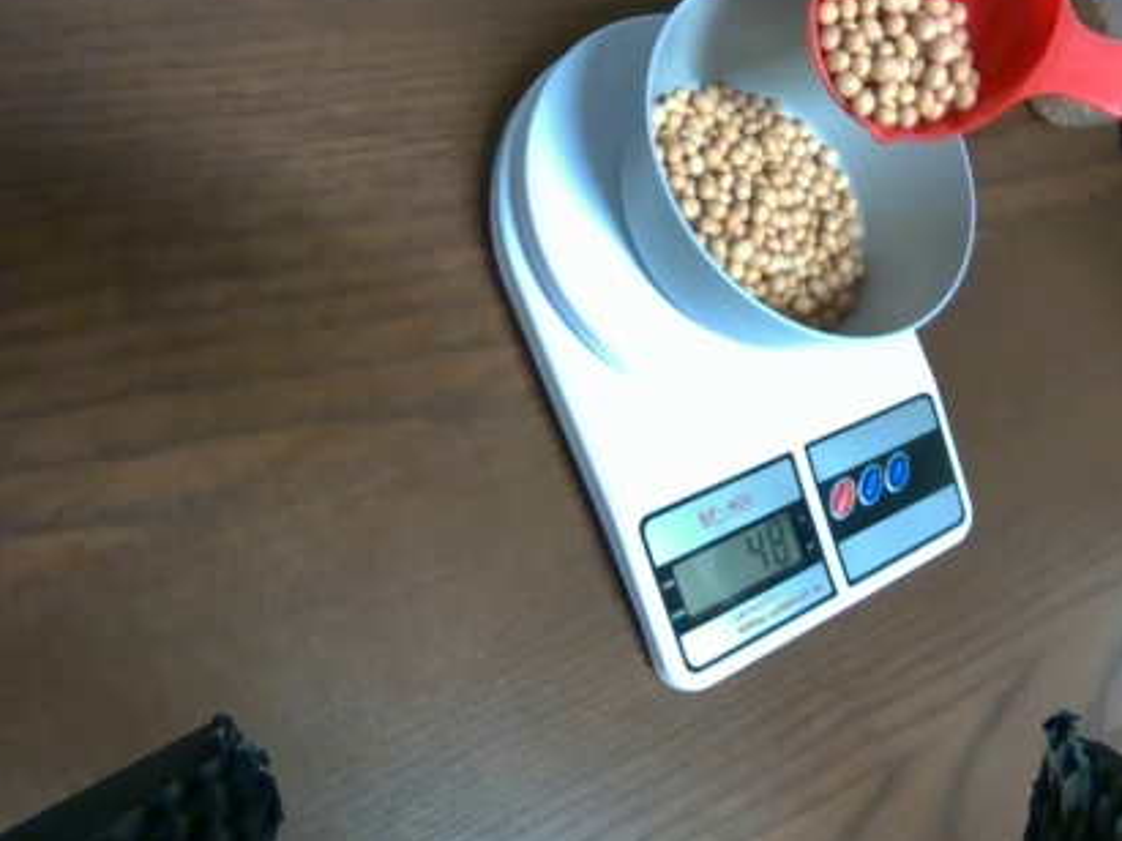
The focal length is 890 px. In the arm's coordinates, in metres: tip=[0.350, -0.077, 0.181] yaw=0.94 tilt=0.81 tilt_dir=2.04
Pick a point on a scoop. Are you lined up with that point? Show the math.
Scoop: pixel (1044, 58)
Spot straight below the gripper: (373, 726)
Error right in the image ≈ 0.123 m
Error up in the image ≈ 0.163 m
Image right, in the arm's axes = (cos(yaw), sin(yaw)) = (cos(0.94), sin(0.94)) = (0.590, 0.808)
Image up, in the arm's axes = (-sin(yaw), cos(yaw)) = (-0.808, 0.590)
Move = error right × image right + error up × image up = 0.123 × (0.590, 0.808) + 0.163 × (-0.808, 0.590) = (-0.059, 0.196) m
New position = tip + move = (0.350, -0.077) + (-0.059, 0.196) = (0.291, 0.119) m
Distance to move = √((-0.059)² + 0.196²) = 0.205 m
Lined up (within 0.02 m)? 0.205 ≥ 0.02, so no
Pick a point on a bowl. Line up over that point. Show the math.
Bowl: pixel (735, 36)
Spot straight below the gripper: (373, 726)
Error right in the image ≈ 0.087 m
Error up in the image ≈ 0.221 m
Image right, in the arm's axes = (cos(yaw), sin(yaw)) = (cos(0.94), sin(0.94)) = (0.590, 0.808)
Image up, in the arm's axes = (-sin(yaw), cos(yaw)) = (-0.808, 0.590)
Move = error right × image right + error up × image up = 0.087 × (0.590, 0.808) + 0.221 × (-0.808, 0.590) = (-0.127, 0.201) m
New position = tip + move = (0.350, -0.077) + (-0.127, 0.201) = (0.223, 0.124) m
Distance to move = √((-0.127)² + 0.201²) = 0.238 m
Lined up before moving (within 0.02 m)? 0.238 ≥ 0.02, so no
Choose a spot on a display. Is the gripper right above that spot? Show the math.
Display: pixel (757, 552)
Spot straight below the gripper: (373, 726)
Error right in the image ≈ 0.123 m
Error up in the image ≈ 0.059 m
Image right, in the arm's axes = (cos(yaw), sin(yaw)) = (cos(0.94), sin(0.94)) = (0.590, 0.808)
Image up, in the arm's axes = (-sin(yaw), cos(yaw)) = (-0.808, 0.590)
Move = error right × image right + error up × image up = 0.123 × (0.590, 0.808) + 0.059 × (-0.808, 0.590) = (0.025, 0.134) m
New position = tip + move = (0.350, -0.077) + (0.025, 0.134) = (0.375, 0.057) m
Distance to move = √(0.025² + 0.134²) = 0.136 m
Lined up (within 0.02 m)? 0.136 ≥ 0.02, so no
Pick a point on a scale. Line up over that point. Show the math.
Scale: pixel (771, 471)
Spot straight below the gripper: (373, 726)
Error right in the image ≈ 0.127 m
Error up in the image ≈ 0.088 m
Image right, in the arm's axes = (cos(yaw), sin(yaw)) = (cos(0.94), sin(0.94)) = (0.590, 0.808)
Image up, in the arm's axes = (-sin(yaw), cos(yaw)) = (-0.808, 0.590)
Move = error right × image right + error up × image up = 0.127 × (0.590, 0.808) + 0.088 × (-0.808, 0.590) = (0.004, 0.155) m
New position = tip + move = (0.350, -0.077) + (0.004, 0.155) = (0.354, 0.078) m
Distance to move = √(0.004² + 0.155²) = 0.155 m
Lined up before moving (within 0.02 m)? 0.155 ≥ 0.02, so no
